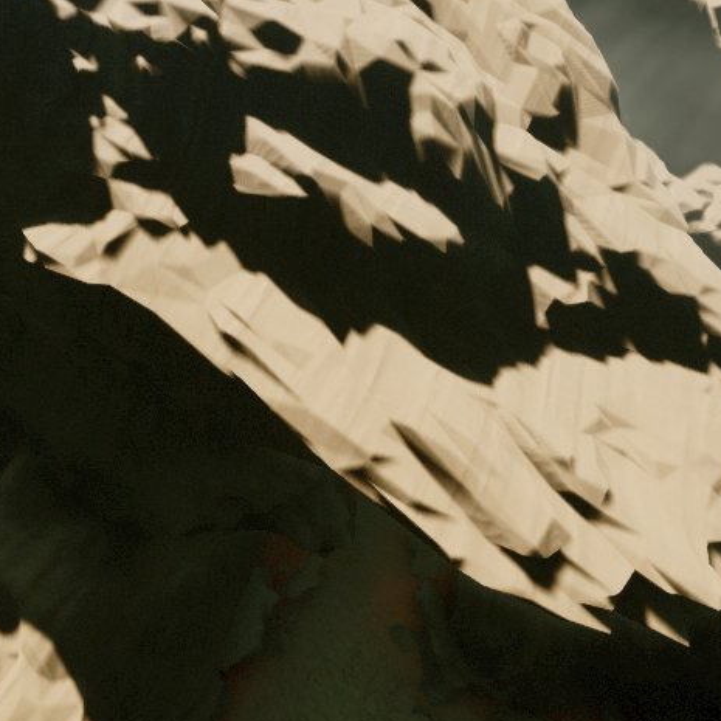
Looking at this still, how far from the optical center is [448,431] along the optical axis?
10.7 meters

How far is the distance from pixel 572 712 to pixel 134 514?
71.2 feet

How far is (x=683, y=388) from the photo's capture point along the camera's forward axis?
1392 centimetres

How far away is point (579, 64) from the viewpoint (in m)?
15.6

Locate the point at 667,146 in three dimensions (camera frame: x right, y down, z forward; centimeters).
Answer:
(3162, -2220, 5289)

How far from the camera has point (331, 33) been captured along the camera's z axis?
454 inches

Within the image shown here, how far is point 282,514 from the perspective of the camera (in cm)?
1498

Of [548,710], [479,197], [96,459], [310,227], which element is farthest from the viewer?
[548,710]

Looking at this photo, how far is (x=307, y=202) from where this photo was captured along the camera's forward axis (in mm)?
11299

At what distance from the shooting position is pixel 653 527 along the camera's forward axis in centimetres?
1131

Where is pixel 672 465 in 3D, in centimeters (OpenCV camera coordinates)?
(765, 259, 1265)

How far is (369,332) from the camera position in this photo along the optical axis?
11568 millimetres

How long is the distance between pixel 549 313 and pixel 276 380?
762 cm

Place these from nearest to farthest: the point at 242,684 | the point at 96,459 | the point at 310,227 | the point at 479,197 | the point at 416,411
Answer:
the point at 416,411
the point at 310,227
the point at 479,197
the point at 96,459
the point at 242,684

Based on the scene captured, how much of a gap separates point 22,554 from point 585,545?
13.4 metres

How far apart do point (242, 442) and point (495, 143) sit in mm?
10555

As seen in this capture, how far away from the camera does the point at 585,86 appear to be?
15.6 m

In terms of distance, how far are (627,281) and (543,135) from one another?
4.91 meters

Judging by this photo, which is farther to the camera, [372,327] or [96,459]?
[96,459]

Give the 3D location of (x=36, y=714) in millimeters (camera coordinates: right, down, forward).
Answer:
(-7308, 7944, 10853)

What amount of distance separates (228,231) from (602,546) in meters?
11.2

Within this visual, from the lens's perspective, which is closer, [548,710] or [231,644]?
[231,644]

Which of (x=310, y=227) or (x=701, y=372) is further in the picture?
(x=701, y=372)
